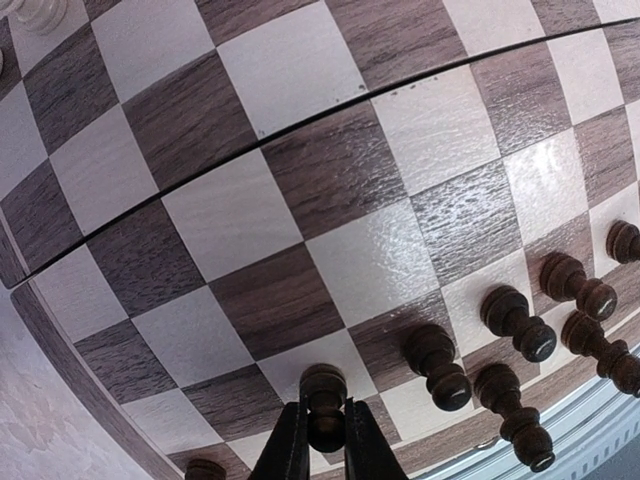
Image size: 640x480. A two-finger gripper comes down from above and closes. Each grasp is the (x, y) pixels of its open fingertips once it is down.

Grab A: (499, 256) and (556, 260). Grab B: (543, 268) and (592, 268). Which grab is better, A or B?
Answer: B

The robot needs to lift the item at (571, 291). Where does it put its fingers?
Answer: [[550, 248], [575, 313]]

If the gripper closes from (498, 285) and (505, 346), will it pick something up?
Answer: Yes

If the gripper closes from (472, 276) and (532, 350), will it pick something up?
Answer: Yes

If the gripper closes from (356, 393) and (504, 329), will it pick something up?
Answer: No

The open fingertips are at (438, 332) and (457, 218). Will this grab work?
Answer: No

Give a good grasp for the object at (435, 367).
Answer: [[385, 359], [475, 351]]

